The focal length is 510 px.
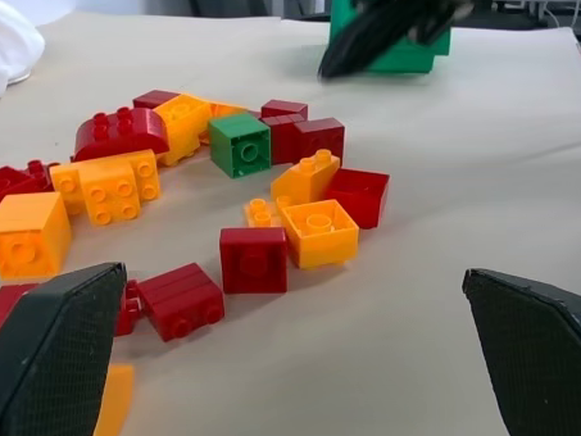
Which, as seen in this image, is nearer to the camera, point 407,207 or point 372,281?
point 372,281

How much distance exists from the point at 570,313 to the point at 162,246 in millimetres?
232

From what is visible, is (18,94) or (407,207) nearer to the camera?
(407,207)

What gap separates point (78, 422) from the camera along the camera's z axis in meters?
0.073

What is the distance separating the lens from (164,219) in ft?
0.990

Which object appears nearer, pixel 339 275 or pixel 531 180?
pixel 339 275

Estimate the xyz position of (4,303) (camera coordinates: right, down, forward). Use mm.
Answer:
(-115, 34, 193)

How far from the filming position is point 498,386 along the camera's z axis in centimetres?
8.9

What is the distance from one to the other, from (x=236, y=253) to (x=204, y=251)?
5.0cm

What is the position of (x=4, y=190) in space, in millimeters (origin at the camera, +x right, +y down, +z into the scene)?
(-163, -16, 277)

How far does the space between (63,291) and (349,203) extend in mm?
215

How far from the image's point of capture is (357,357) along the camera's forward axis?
8.21 inches

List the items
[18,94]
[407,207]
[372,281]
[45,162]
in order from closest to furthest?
[372,281], [407,207], [45,162], [18,94]

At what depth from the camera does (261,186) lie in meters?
0.339

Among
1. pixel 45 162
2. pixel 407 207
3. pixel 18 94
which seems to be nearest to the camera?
pixel 407 207

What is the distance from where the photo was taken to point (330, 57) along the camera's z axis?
0.341m

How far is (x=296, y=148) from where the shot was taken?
1.184 feet

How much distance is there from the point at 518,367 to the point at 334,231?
163 mm

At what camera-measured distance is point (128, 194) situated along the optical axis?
0.288 metres

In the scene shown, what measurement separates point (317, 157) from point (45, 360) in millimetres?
247

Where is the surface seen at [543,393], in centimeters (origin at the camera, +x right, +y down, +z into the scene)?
(3.8, 2.6, 7.6)

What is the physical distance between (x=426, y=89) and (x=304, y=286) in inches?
12.78

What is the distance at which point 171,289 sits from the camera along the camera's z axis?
0.219 meters
